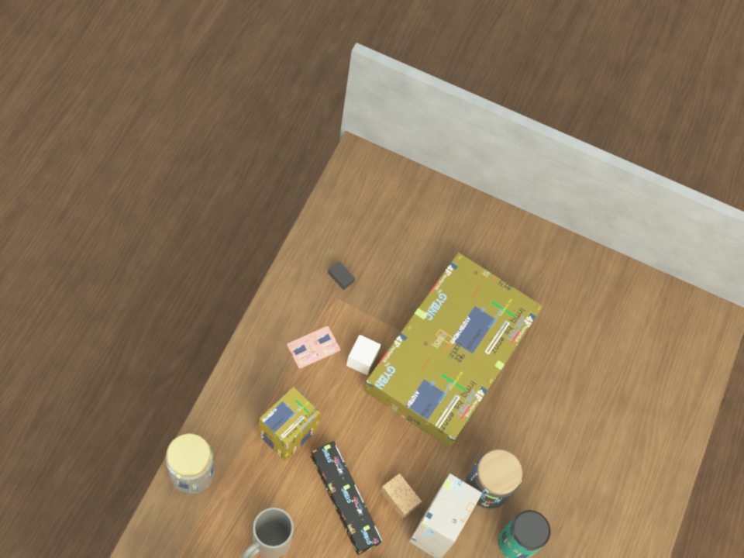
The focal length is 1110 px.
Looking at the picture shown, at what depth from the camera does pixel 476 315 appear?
2.07m

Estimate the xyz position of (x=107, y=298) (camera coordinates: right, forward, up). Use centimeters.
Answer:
(-66.5, 279.9, -5.0)

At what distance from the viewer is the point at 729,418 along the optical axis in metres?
2.83

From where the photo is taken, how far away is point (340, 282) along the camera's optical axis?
6.947ft

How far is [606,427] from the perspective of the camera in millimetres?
2070

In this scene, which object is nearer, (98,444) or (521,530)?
(521,530)

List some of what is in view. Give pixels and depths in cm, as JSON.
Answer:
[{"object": "jar", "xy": [190, 463], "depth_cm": 183.7}]

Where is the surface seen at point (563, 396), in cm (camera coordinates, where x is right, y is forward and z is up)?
(35.8, 208.7, -22.0)

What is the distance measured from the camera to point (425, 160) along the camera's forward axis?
2242mm

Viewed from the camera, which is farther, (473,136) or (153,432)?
(153,432)

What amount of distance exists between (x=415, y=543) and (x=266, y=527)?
0.855ft

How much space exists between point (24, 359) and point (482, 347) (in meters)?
1.25

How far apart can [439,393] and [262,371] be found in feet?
1.08

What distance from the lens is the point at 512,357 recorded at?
6.919ft

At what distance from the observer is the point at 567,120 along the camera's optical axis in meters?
3.15

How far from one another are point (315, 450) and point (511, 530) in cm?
36.5

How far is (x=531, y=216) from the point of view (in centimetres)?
223.8

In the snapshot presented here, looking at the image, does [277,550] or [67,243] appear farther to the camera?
[67,243]
